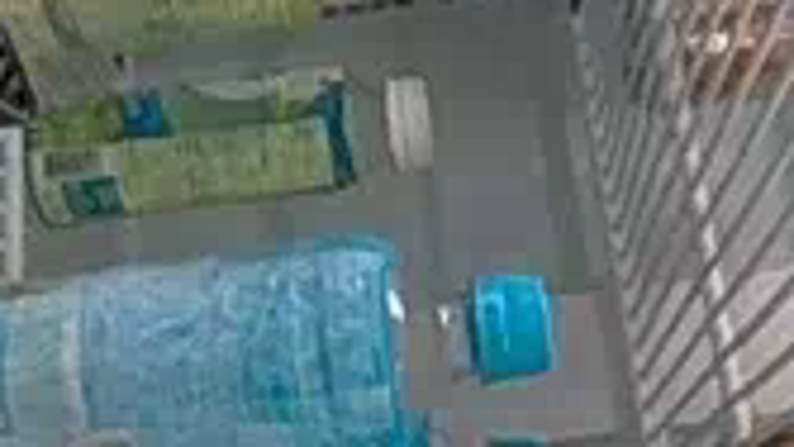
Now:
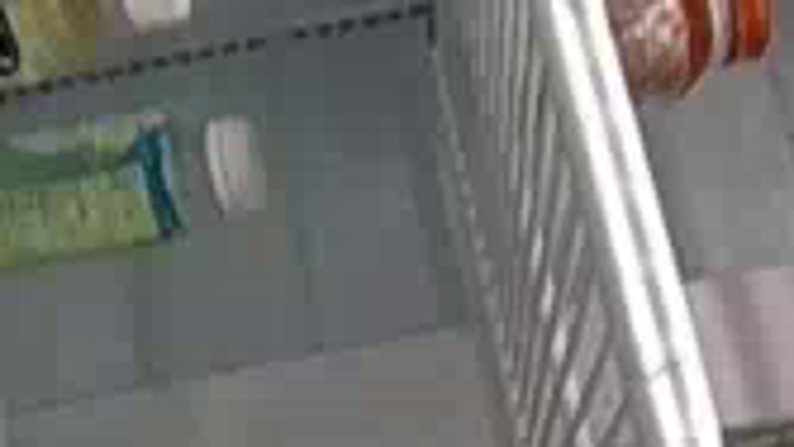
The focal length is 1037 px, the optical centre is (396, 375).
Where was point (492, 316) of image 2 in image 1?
[620, 282]
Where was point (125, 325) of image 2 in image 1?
hidden
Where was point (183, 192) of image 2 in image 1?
[360, 146]
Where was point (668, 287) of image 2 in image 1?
out of view
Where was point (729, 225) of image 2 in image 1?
out of view
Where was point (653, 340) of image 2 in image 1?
out of view
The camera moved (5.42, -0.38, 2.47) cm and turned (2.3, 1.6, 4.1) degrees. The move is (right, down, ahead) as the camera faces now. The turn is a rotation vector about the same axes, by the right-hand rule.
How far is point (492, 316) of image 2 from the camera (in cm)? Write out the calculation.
In image 1: (620, 282)
Lens distortion: small
With the camera's turn undone = (620, 282) rotated by (-2.3, -1.6, -4.1) degrees = (584, 310)
Disparity in x = 584 − 492 = 92 px
Pixels from centre = 584 − 396 = 188 px
Depth = (focal length × move right − pixels from centre × move ahead) / disparity = (1037 × 5.42 − 188 × 2.47) / 92 = (5620.54 − 464.36) / 92 = 5156.18 / 92 = 56.0 cm
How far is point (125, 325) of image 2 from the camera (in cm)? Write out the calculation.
In image 1: hidden, so can't triangulate
Estimated depth ≈ 59.5 cm
